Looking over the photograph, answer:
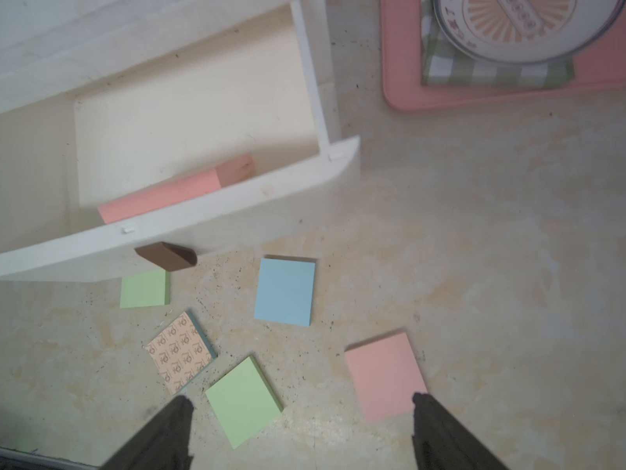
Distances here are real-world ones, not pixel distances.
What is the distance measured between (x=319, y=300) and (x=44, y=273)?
258 millimetres

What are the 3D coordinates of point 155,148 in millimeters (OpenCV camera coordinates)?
(-126, -64, 209)

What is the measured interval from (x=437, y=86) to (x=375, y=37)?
113mm

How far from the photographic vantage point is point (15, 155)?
18.7 centimetres

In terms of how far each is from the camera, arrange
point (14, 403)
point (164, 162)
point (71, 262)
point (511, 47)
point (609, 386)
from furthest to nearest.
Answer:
point (14, 403), point (511, 47), point (609, 386), point (164, 162), point (71, 262)

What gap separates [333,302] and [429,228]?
0.147 m

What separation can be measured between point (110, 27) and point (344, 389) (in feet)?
1.177

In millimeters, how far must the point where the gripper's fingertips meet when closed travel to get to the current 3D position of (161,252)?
122

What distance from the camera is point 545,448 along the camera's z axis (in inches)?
10.77

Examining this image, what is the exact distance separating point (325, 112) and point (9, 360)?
625 mm

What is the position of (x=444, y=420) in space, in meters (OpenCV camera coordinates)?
(0.038, 0.051, 0.077)

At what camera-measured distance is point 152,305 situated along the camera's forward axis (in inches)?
14.85

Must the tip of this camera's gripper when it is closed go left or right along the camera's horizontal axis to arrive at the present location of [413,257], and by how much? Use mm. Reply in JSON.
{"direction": "right", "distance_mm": 121}

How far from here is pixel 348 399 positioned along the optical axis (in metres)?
0.313

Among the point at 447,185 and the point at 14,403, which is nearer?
the point at 447,185

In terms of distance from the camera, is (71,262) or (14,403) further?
(14,403)

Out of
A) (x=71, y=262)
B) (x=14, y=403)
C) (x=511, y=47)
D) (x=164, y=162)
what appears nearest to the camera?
(x=71, y=262)

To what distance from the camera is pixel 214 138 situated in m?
0.199

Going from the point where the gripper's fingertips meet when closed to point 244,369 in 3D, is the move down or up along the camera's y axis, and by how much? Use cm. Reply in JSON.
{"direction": "down", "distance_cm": 10.9}

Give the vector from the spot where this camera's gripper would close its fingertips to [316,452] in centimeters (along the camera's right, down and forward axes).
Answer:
(0.2, 19.1, 21.7)

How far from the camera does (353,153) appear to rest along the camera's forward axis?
0.124 metres

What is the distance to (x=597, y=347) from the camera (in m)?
0.281

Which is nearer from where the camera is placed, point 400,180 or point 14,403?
point 400,180

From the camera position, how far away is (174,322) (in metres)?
0.358

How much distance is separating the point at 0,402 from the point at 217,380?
0.382 metres

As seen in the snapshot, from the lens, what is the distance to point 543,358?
0.943 ft

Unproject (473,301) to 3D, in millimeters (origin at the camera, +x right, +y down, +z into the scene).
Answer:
(185, 72, 308)
